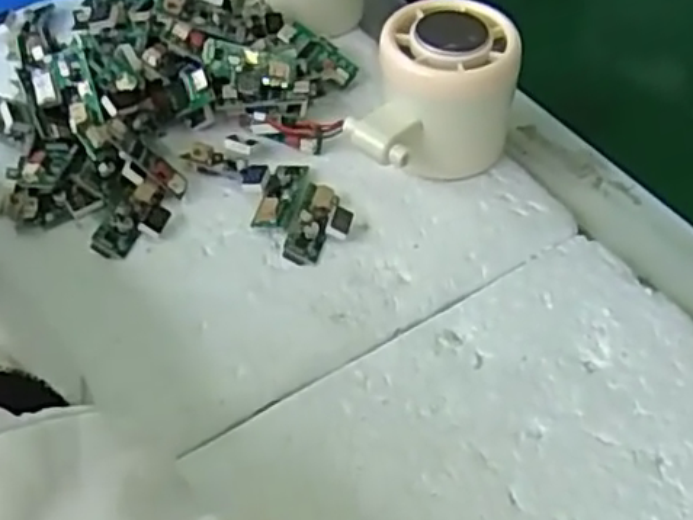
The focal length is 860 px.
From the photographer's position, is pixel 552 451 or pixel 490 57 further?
pixel 490 57

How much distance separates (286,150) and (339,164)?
0.93 inches

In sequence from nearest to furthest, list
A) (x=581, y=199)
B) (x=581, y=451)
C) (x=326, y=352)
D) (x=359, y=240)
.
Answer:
(x=581, y=451), (x=326, y=352), (x=359, y=240), (x=581, y=199)

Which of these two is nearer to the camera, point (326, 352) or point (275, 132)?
point (326, 352)

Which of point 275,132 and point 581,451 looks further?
point 275,132

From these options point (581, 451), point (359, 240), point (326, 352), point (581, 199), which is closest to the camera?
point (581, 451)

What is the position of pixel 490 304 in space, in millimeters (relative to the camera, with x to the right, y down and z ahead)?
(55, 17, 326)

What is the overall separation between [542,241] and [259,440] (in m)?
0.14

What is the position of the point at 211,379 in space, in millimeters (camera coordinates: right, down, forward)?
(-47, 42, 305)

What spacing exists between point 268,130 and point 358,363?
0.395ft

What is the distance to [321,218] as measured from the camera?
346 mm

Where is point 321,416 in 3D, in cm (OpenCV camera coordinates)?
(-0.8, 5.4, 29.5)

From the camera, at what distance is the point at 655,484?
0.28m

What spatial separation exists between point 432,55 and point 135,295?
5.70 inches

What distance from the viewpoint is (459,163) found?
362mm

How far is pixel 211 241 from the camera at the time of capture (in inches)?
13.68

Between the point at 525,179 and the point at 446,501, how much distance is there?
15.4cm

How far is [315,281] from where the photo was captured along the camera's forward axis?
0.33 m

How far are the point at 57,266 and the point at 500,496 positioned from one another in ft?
0.61

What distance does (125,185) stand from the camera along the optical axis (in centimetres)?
35.2

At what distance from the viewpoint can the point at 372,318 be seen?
322 mm

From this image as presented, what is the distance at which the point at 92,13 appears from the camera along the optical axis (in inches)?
15.29

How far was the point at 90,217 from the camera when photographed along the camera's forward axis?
0.35 metres
